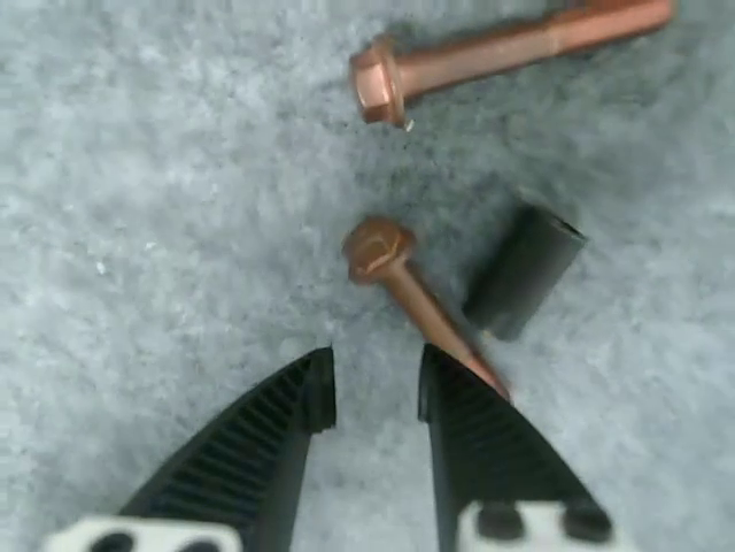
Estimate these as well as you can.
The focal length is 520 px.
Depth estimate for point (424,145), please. Depth: 13.6 cm.
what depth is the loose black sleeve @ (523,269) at Depth: 13.4 cm.
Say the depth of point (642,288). Point (642,288) sits about 15.4 cm away.
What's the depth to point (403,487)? Looks like 18.2 cm.
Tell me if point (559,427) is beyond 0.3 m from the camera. nope
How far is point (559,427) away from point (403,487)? Roughly 5.7 cm.
